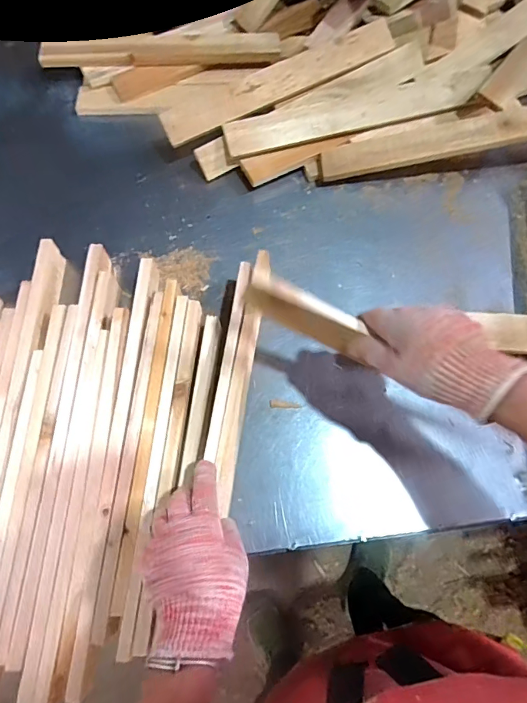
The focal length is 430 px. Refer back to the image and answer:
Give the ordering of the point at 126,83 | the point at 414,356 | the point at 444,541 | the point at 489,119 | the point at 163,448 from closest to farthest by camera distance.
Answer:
1. the point at 414,356
2. the point at 163,448
3. the point at 489,119
4. the point at 126,83
5. the point at 444,541

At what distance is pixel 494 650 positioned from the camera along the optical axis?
0.57m

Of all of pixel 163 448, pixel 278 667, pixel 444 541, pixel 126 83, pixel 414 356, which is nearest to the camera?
pixel 414 356

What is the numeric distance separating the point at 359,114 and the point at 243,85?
0.616 ft

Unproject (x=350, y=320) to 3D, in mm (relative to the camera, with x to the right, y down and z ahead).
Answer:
(87, -31, 426)

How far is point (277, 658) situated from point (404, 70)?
133.5cm

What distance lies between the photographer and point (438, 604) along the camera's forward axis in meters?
1.19

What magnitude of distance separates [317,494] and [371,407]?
135mm

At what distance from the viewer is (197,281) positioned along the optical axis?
635 mm

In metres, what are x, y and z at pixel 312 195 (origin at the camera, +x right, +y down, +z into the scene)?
(0.078, -0.251, 0.688)

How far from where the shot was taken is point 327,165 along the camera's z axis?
2.208ft

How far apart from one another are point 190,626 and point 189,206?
56.3 centimetres

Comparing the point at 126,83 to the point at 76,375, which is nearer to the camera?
the point at 76,375

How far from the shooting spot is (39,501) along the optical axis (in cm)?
48.5

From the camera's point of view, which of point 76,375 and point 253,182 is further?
point 253,182

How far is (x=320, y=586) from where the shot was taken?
1.18 meters

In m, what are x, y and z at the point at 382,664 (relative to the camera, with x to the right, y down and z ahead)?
(0.100, 0.262, 0.358)

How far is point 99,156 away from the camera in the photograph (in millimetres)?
713

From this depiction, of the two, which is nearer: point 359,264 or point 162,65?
point 359,264

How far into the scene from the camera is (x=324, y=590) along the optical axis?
118.0 centimetres

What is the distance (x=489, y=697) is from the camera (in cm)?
23.1

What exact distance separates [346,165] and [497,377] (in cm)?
45.3

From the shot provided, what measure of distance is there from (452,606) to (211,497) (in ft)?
3.65
